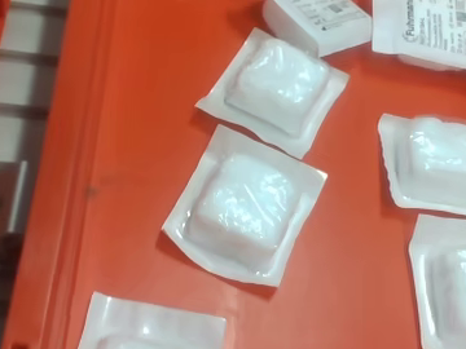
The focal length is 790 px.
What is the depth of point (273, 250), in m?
0.418
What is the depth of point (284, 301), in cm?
42.6
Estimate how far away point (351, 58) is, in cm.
53.0
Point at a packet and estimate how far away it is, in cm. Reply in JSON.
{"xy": [240, 212], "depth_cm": 41.8}
